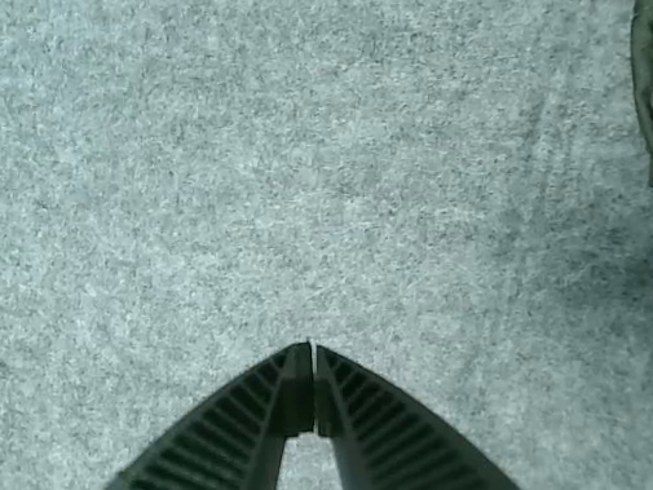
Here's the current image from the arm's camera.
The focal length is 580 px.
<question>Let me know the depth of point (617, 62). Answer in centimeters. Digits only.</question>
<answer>19.5</answer>
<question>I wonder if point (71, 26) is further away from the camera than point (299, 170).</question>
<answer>yes</answer>
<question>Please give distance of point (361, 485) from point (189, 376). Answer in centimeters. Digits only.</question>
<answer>17.4</answer>
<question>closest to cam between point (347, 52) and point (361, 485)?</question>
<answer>point (361, 485)</answer>
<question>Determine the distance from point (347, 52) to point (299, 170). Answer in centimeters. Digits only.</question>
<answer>4.9</answer>
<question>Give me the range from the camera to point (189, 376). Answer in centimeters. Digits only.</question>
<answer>25.0</answer>
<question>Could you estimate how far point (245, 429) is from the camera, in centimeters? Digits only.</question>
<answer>10.3</answer>
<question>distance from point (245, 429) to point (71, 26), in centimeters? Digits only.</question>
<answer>25.0</answer>
